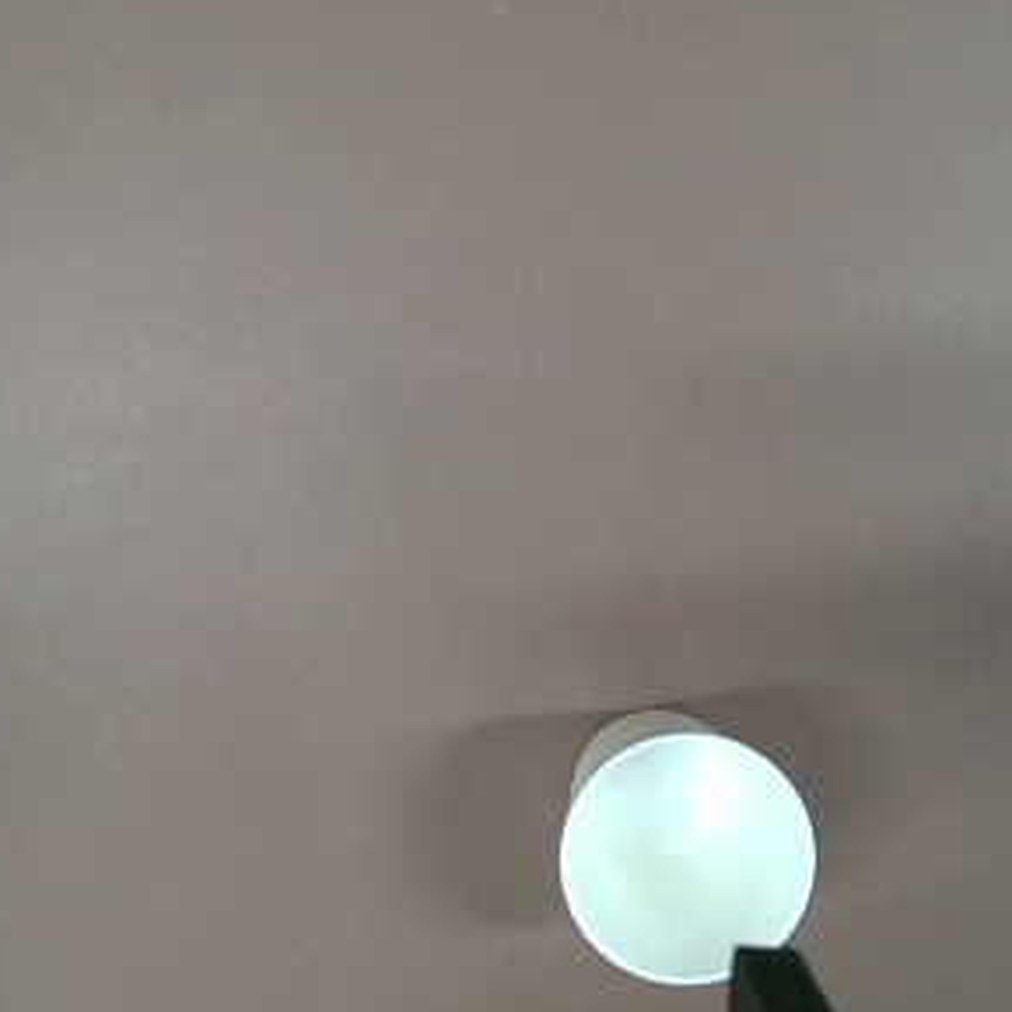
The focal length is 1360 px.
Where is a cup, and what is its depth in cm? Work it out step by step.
Position in the image: (733, 856)
Edges: (568, 799), (800, 915)
Apparent span = sqrt((800 - 568)**2 + (915 - 799)**2) = 259 px
Actual span ~ 7.9 cm
Depth = focal length * actual span / apparent span = 1360 * 7.9 / 259 = 41.5 cm
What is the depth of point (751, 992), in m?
0.139
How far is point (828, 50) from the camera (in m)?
0.470
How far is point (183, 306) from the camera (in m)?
0.488
